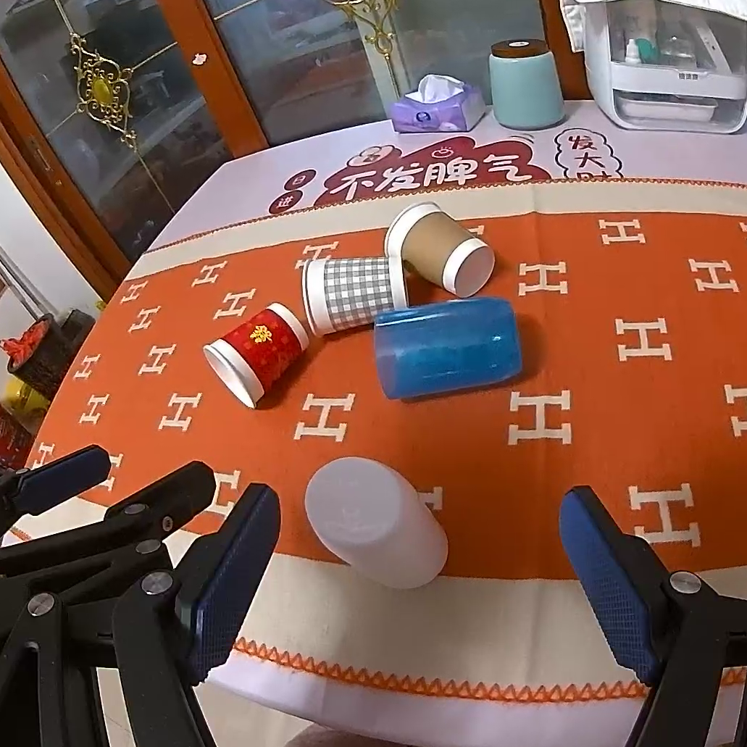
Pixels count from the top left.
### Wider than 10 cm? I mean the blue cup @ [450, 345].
No

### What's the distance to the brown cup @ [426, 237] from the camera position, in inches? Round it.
16 in

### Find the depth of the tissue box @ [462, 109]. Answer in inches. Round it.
25 in

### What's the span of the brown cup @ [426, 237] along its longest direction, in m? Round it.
0.11 m

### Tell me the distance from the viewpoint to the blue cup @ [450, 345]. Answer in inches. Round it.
13 in

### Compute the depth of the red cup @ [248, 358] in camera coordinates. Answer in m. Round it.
0.37 m

